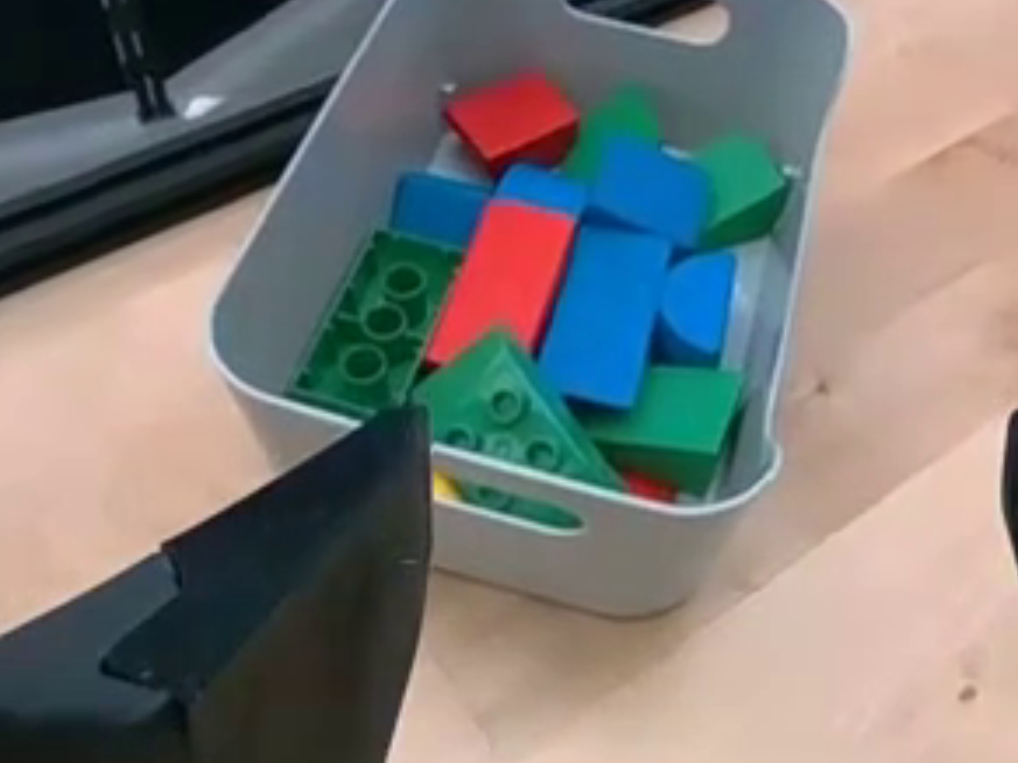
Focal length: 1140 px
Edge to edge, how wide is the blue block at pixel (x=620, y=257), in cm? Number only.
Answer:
2.9
